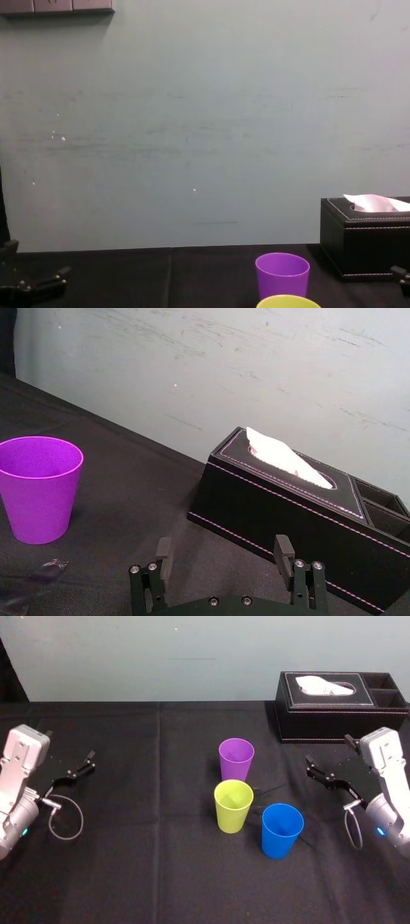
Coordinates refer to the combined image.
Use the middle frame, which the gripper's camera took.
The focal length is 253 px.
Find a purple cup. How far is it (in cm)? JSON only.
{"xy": [40, 488], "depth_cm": 18.5}
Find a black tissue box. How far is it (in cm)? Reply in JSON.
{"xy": [281, 501], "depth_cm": 26.0}
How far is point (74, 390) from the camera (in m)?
0.80
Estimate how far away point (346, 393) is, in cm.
55.2
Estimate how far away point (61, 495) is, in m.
0.20
